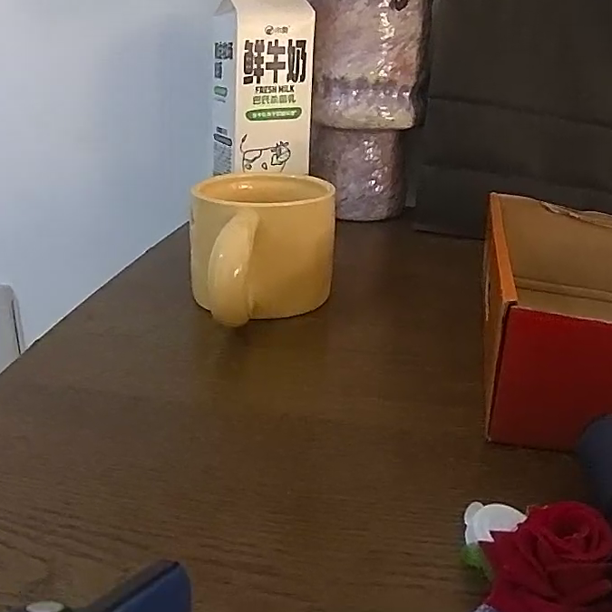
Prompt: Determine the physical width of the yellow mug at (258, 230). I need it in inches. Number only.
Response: 3.6

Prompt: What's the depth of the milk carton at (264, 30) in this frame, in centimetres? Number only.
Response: 50.9

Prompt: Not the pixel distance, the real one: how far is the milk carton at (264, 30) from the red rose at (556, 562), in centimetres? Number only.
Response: 50.5

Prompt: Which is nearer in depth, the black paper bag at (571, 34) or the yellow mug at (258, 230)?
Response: yellow mug

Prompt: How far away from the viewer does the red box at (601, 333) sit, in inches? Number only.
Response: 11.5

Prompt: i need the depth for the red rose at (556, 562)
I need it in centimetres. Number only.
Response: 20.8

